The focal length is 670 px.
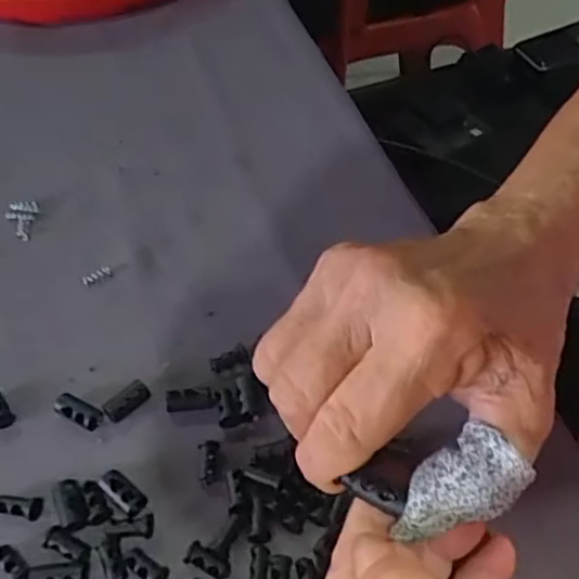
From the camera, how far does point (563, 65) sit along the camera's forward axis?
641 mm

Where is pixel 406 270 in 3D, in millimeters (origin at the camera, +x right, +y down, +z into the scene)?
(35, -6, 198)

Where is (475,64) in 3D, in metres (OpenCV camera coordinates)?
(0.196, -0.236, 0.701)

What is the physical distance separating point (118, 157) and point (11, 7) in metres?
0.155

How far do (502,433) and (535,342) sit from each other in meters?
0.031

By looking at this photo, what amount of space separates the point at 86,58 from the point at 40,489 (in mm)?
286

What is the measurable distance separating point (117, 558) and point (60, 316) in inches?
4.69

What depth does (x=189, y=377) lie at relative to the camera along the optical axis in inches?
11.57

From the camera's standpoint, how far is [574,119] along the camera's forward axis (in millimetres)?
306

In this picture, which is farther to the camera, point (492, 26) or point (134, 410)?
point (492, 26)

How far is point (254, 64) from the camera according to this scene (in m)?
0.430

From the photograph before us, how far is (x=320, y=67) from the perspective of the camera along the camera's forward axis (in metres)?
0.417

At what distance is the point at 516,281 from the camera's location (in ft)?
0.680

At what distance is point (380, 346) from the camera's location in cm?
19.6

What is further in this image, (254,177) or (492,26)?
(492,26)

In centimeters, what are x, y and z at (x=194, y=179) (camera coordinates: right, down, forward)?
(-5.1, -6.0, 37.5)

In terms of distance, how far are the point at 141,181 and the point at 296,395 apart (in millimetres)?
210

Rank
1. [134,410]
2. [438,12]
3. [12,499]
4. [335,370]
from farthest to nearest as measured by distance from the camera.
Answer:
[438,12] → [134,410] → [12,499] → [335,370]

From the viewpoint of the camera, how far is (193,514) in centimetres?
25.7

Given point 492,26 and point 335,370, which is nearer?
point 335,370

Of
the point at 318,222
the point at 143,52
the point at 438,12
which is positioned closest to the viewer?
the point at 318,222

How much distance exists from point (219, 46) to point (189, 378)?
0.832 ft

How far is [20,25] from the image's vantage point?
0.466m
